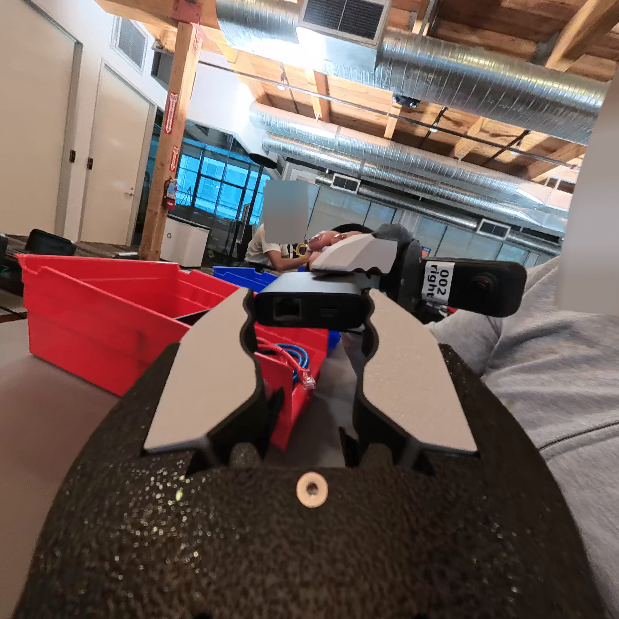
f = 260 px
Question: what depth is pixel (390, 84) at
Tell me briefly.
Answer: The depth is 2.40m.

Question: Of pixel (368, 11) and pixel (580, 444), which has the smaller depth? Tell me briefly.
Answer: Pixel (580, 444), by the look of it.

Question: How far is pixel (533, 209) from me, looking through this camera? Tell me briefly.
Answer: The depth is 4.71m.

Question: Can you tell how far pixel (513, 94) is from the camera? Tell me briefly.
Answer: About 2.14m.

